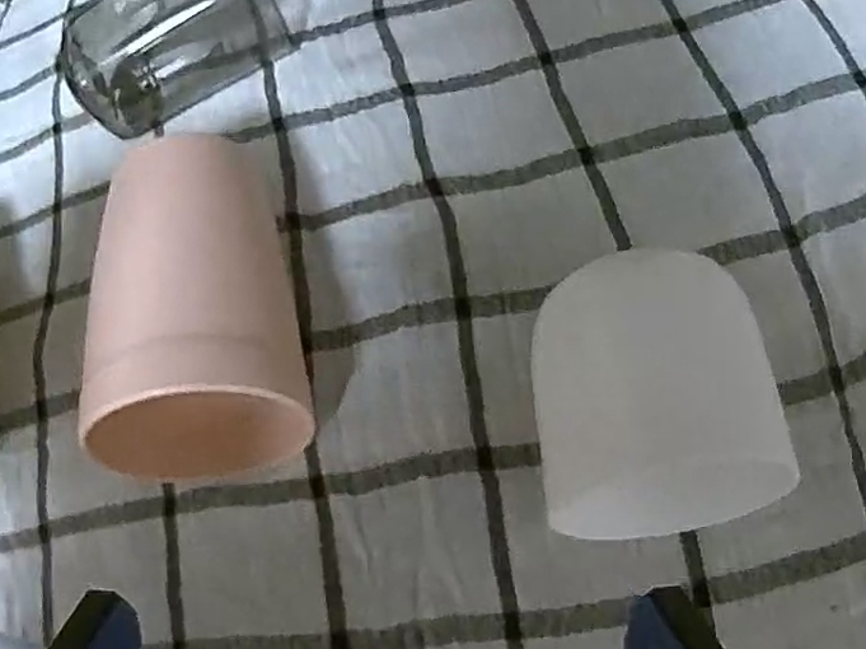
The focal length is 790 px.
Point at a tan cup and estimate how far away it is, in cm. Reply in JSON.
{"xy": [196, 364], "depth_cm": 21.0}
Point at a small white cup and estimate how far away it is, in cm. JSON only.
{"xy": [656, 398], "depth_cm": 17.7}
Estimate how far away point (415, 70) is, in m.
0.307
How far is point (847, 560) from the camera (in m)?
0.200
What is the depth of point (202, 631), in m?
0.255
